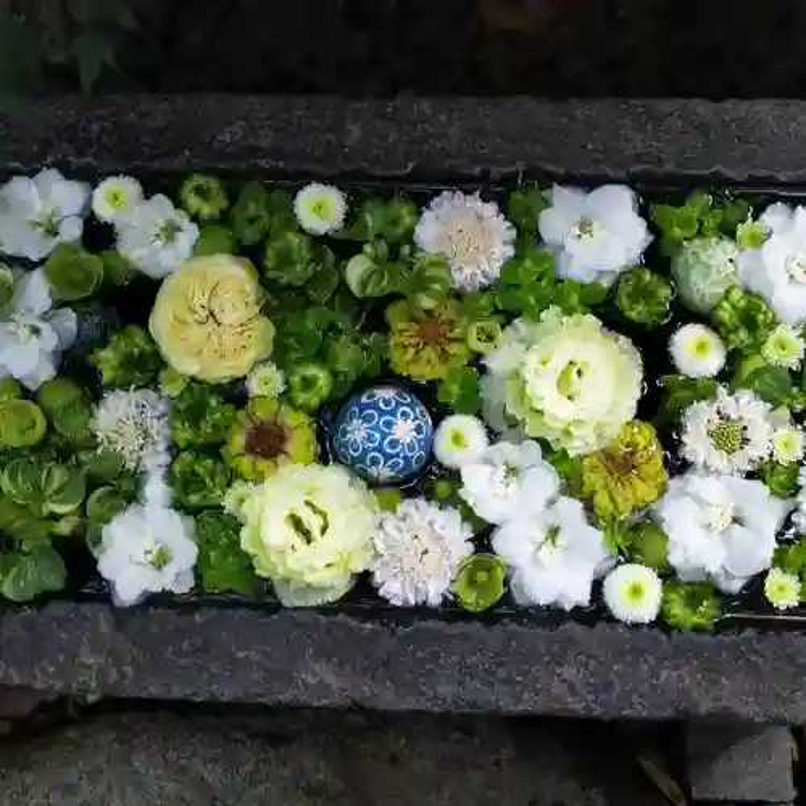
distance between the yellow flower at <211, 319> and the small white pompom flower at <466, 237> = 14.8 cm
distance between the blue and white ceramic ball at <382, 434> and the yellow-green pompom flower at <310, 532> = 6.8 cm
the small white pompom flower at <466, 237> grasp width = 5.5 cm
